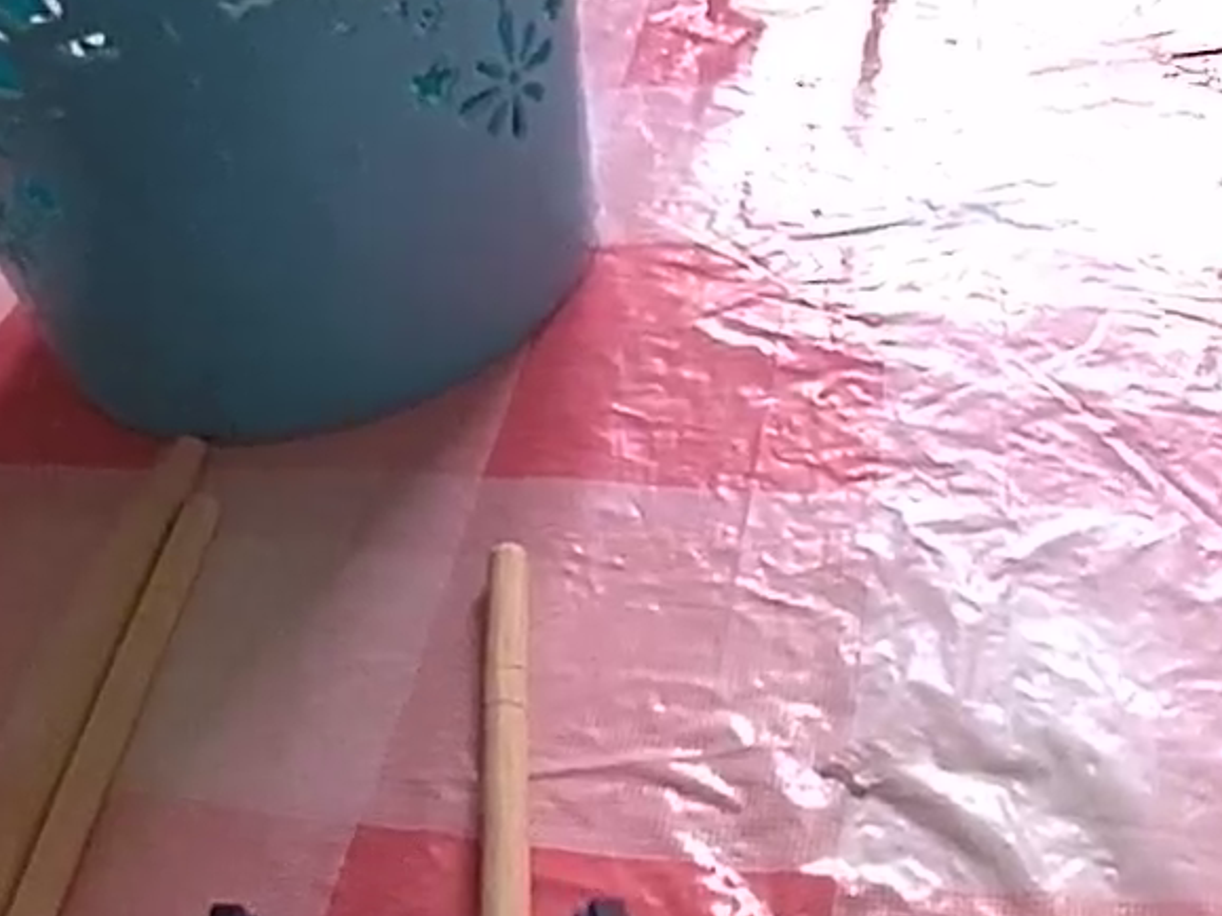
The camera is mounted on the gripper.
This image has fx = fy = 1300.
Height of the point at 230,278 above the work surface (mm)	30
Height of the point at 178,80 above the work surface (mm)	62
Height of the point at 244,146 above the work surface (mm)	50
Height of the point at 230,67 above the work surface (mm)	62
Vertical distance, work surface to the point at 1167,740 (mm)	0
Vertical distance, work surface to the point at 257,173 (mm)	45
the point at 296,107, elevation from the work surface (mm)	53
